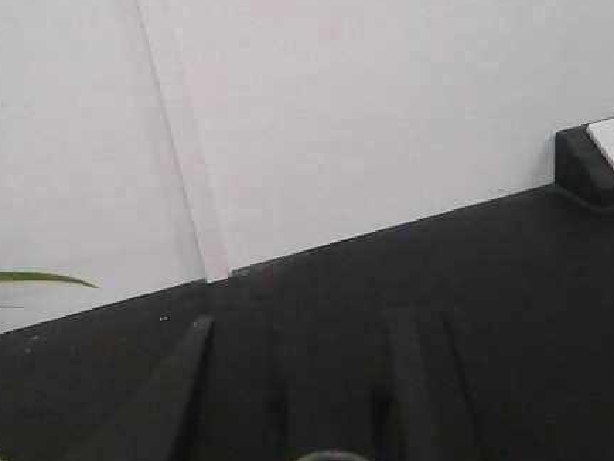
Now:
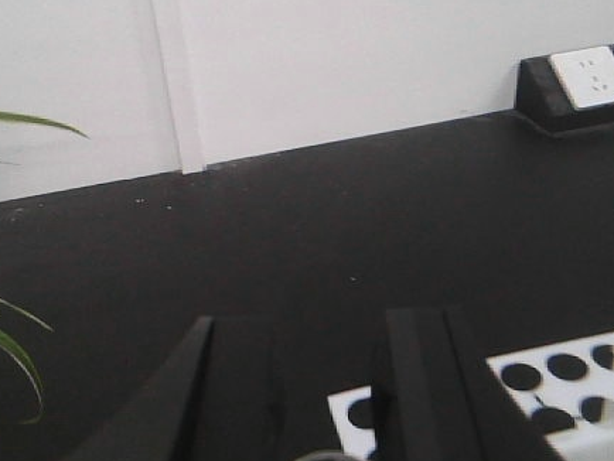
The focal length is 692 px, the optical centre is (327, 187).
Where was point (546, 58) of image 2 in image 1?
[583, 128]
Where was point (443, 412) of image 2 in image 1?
on the gripper
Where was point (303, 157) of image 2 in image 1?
[334, 255]
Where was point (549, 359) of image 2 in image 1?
out of view
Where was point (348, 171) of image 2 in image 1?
[385, 268]
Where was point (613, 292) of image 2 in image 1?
out of view
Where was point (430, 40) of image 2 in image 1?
[459, 120]
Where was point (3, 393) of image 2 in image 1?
out of view
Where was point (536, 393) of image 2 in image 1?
out of view
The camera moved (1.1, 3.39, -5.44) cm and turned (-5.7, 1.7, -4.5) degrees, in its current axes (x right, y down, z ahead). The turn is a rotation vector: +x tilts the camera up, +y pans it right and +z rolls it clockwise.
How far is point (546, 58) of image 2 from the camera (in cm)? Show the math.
Match in image 1: (583, 128)
Lens distortion: small
Without the rotation = (583, 128) rotated by (5.7, -1.7, 4.5) degrees = (569, 79)
Disparity in x = 569 - 546 = 23 px
Pixels from centre = 569 - 327 = 242 px
Depth = (focal length * move right - pixels from centre * move ahead) / disparity = (692 * 1.1 - 242 * (-5.44)) / 23 = (761.2 - (-1316.48)) / 23 = 2077.68 / 23 = 90.3 cm
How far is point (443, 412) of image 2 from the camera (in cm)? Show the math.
Match in image 1: it moves with the camera, so can't triangulate
Estimated depth ~ 9.2 cm
